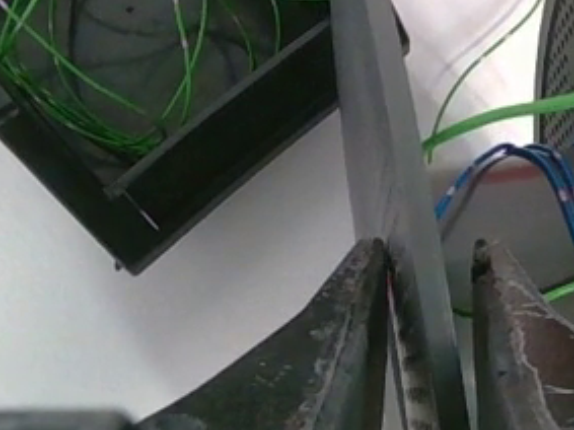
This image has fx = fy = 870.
Q1. Camera-wise, the spot at column 337, row 420 or the spot at column 284, row 203, which is closer?
A1. spot at column 337, row 420

Q2. Distance between the spot at column 132, row 67 and the spot at column 199, row 157 please
Answer in cm. Leave out the unit.
A2. 7.1

Q3. Which one is closer to the lens, the spot at column 512, row 335 or the spot at column 270, row 268, in this image?
A3. spot at column 512, row 335

Q4. What is the distance between the spot at column 284, row 203 and the spot at column 270, row 268, measured point to point? Answer in cm. Leave out the unit.
A4. 2.4

Q5. quick q: the spot at column 124, row 337 under 40 cm from the cam? True or false?
A5. True

Q6. What's the straight distance from the spot at column 337, row 420 over to the spot at column 124, row 337? Answer in cm. Leave out the unit.
A6. 23.6

Q7. Is the spot at column 132, row 67 further back in the scene than the spot at column 199, row 157? True or false?
A7. True

